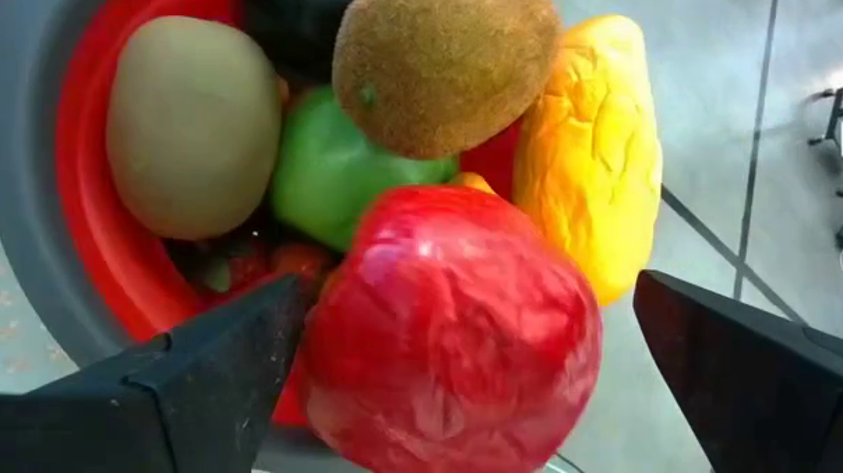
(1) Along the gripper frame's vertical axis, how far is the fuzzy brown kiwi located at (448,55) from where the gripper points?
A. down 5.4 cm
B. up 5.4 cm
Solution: B
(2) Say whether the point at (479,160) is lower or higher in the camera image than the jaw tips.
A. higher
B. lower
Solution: A
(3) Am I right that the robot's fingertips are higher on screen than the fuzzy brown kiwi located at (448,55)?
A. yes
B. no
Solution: B
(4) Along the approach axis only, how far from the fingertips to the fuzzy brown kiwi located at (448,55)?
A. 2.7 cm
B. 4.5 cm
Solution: A
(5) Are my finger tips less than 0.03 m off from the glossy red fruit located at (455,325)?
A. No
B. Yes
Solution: B
